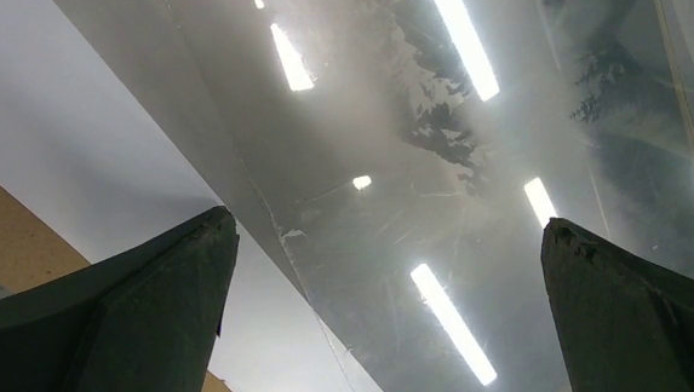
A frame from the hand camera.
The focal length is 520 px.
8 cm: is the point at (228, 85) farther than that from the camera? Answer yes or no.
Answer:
yes
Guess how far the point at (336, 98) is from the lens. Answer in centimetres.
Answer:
15.0
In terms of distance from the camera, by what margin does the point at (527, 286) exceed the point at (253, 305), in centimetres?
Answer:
3.5
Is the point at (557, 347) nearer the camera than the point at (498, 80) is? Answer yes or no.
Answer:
no
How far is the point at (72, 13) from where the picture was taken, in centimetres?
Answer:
12.3
